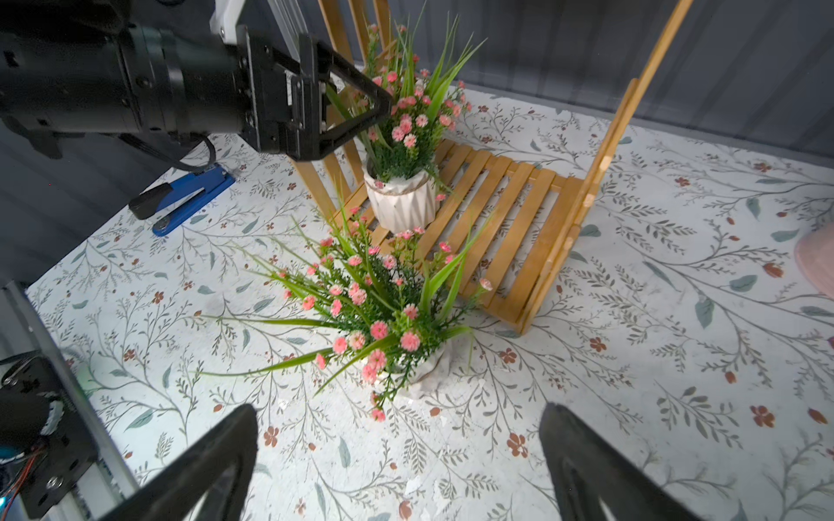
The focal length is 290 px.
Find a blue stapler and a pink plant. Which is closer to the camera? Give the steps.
Blue stapler: pixel (212, 179), depth: about 50.8 cm
Pink plant: pixel (409, 341), depth: about 16.0 cm
Comparison: 16.0 < 50.8
Closer to the camera: pink plant
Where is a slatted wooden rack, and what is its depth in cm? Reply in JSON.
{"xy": [517, 306], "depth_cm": 32.0}
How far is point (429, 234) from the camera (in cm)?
38.6
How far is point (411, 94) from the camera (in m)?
0.278
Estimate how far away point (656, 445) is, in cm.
26.0
